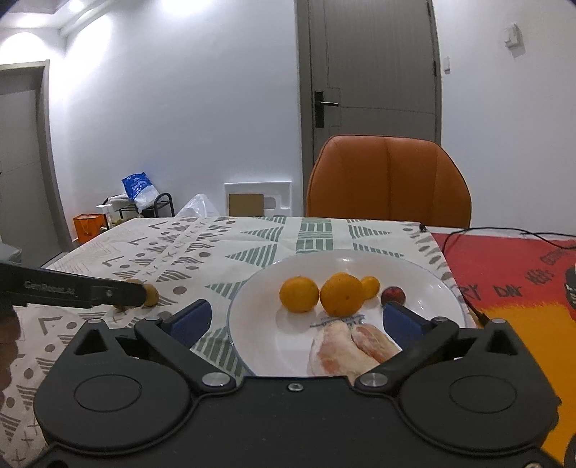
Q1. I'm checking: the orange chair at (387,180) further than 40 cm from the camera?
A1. yes

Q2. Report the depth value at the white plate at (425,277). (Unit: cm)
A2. Maybe 25.6 cm.

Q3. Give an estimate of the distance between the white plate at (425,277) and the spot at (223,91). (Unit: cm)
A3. About 174.2 cm apart.

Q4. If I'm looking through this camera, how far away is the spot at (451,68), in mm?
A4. Maybe 1103 mm.

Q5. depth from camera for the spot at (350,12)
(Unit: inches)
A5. Maybe 48.0 in.

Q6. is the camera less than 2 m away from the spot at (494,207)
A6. yes

